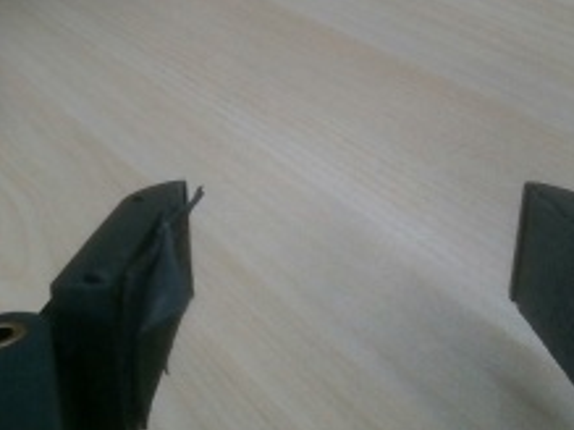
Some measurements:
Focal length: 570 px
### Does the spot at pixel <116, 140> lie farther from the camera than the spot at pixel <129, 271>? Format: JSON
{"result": true}

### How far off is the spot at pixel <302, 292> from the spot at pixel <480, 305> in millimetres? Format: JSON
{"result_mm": 45}

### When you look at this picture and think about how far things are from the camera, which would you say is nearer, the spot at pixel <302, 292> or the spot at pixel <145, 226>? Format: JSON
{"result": "spot at pixel <145, 226>"}

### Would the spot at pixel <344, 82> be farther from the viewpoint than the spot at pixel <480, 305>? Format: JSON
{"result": true}

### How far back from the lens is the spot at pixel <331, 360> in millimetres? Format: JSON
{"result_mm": 142}

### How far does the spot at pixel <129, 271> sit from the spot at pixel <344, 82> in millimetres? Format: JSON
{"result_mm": 126}

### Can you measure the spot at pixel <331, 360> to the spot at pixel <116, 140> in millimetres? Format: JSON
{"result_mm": 115}

